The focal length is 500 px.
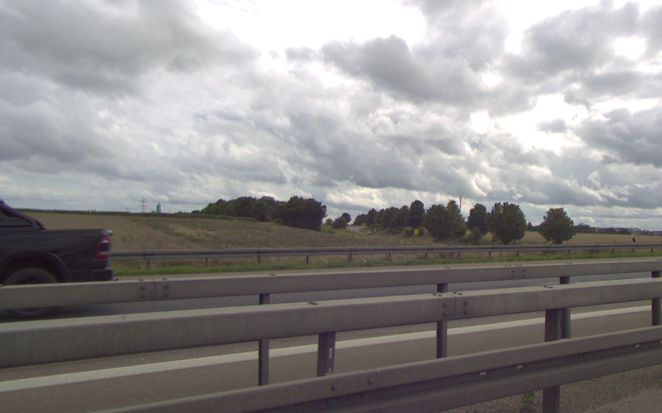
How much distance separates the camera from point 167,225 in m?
9.59

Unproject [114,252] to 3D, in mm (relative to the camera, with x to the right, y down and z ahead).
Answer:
(-3741, 786, 9062)

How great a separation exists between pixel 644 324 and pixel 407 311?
5696 mm

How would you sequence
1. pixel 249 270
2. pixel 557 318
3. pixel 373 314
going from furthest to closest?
pixel 557 318
pixel 249 270
pixel 373 314

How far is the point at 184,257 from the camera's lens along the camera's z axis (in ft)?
32.3

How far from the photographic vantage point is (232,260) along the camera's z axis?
10.0 m

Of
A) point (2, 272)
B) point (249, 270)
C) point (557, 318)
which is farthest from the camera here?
point (2, 272)

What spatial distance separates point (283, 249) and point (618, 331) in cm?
1460

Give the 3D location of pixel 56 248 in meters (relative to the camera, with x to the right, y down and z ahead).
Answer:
(-4.49, 0.67, 8.67)

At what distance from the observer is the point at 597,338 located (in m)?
6.23

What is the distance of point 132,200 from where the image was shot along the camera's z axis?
31.2 ft

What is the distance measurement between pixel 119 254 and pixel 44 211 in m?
1.43

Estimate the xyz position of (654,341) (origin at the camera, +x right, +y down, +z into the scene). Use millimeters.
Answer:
(2680, 1073, 3899)

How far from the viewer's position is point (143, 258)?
30.2 feet

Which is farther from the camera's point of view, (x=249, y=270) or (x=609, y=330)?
(x=609, y=330)

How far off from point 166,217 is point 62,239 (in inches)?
65.8

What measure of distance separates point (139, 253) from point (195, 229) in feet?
3.53

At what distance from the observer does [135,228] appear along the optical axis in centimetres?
948

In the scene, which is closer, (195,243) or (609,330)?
(609,330)

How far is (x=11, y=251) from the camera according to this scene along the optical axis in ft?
27.6

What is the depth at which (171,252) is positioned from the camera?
9.76 m

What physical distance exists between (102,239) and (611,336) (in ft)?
26.9

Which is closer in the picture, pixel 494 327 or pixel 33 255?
pixel 494 327
